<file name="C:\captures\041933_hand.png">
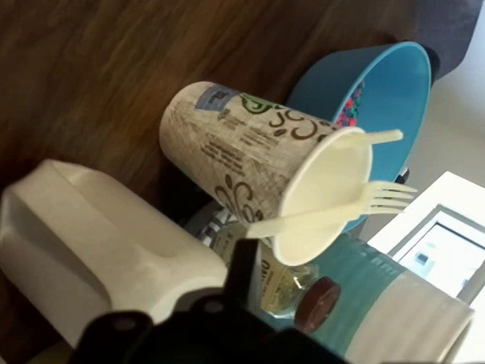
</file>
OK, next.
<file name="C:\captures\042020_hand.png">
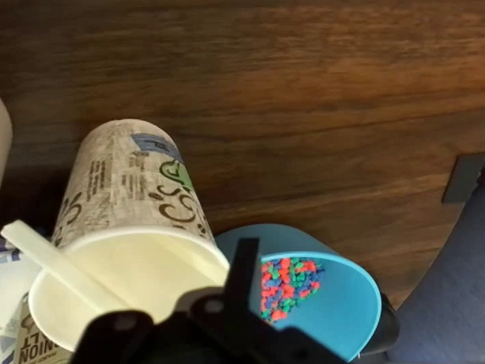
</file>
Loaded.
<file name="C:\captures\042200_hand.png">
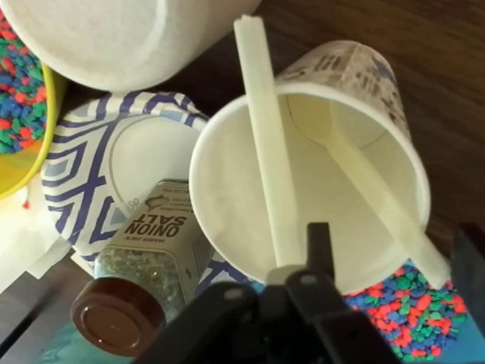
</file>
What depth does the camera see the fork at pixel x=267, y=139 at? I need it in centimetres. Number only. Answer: 16.1
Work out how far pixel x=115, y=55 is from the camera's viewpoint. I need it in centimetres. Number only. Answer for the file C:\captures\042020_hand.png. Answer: 29.1
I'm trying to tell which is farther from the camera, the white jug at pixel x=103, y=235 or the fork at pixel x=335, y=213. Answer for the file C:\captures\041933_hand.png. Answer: fork
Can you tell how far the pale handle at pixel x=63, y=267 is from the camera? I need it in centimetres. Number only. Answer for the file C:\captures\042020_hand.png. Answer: 21.5
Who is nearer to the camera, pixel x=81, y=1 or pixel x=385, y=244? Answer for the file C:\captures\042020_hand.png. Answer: pixel x=81, y=1
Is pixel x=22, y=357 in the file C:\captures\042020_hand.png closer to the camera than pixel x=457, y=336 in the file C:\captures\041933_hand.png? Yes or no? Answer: yes
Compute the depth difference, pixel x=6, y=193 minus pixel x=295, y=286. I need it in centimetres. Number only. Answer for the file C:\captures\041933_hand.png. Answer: -13.5
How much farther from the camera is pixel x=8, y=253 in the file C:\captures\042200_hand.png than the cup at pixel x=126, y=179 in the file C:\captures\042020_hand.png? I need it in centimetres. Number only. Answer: 13.3
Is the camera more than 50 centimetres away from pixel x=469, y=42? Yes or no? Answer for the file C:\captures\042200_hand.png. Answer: no
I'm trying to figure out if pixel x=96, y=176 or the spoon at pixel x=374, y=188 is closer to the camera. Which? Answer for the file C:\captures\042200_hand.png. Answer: spoon at pixel x=374, y=188
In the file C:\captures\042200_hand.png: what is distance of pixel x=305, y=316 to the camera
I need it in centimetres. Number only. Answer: 10.8
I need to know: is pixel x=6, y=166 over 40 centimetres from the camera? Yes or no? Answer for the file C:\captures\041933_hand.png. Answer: no
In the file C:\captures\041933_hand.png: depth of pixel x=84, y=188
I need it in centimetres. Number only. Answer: 27.2
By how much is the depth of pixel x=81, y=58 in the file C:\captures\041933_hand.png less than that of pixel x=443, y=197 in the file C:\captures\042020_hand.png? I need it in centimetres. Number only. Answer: 14.2
